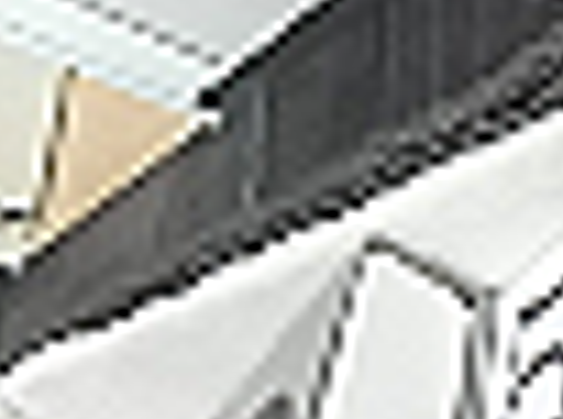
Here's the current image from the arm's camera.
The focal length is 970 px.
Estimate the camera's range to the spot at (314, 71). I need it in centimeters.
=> The estimated depth of the spot at (314, 71) from the camera is 204.2 cm.
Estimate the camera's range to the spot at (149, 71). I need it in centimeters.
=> In this image, the depth of the spot at (149, 71) is roughly 219.9 cm.
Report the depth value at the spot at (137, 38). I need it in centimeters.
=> The spot at (137, 38) sits 209.0 cm from the camera.
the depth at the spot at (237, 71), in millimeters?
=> Seen from the camera, the spot at (237, 71) lies at a depth of 2178 mm.
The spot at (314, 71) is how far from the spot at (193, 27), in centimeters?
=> The distance from the spot at (193, 27) to the spot at (314, 71) is 26.8 cm.
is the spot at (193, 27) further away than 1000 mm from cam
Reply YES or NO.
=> YES
